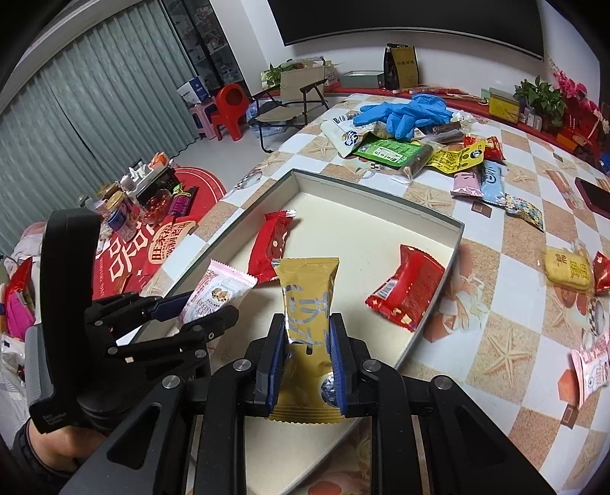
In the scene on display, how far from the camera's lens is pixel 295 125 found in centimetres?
166.7

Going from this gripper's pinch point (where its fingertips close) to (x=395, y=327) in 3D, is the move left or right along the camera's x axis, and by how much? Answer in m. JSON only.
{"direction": "right", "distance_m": 0.068}

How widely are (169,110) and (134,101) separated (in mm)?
488

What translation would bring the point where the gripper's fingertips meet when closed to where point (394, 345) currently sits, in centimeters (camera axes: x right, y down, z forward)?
(6.5, 2.8, 3.3)

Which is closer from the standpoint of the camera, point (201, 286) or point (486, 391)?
point (486, 391)

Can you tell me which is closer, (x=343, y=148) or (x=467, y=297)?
(x=467, y=297)

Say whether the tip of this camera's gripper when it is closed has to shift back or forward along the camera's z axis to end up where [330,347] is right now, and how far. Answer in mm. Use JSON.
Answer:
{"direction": "back", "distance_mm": 29}

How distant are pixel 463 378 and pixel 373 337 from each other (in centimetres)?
8.1

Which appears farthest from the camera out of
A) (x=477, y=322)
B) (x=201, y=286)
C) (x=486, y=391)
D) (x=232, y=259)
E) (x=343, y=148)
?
(x=343, y=148)

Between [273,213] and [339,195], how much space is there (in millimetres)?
77

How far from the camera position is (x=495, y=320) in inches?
5.70

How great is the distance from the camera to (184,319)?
6.83 inches

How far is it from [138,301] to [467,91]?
1751 millimetres

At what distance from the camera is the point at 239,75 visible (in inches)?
69.39

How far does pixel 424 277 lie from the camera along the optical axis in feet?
0.562

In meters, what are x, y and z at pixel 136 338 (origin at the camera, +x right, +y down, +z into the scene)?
(-0.182, 0.083, 0.192)

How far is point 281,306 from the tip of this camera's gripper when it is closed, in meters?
0.080

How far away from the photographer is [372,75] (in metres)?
1.093

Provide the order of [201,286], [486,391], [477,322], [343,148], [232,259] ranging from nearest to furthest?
[486,391] → [477,322] → [201,286] → [232,259] → [343,148]

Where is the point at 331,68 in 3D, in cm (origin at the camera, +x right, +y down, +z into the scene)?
(17.5, -143.4, 131.9)

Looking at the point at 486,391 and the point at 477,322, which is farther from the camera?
the point at 477,322

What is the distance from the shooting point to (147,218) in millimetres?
567

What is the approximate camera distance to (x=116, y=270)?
1.796 ft

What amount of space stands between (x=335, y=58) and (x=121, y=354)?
200.3cm

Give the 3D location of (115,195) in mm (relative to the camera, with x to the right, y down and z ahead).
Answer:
(-666, -224, 591)

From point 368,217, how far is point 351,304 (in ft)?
0.324

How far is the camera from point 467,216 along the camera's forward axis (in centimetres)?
20.7
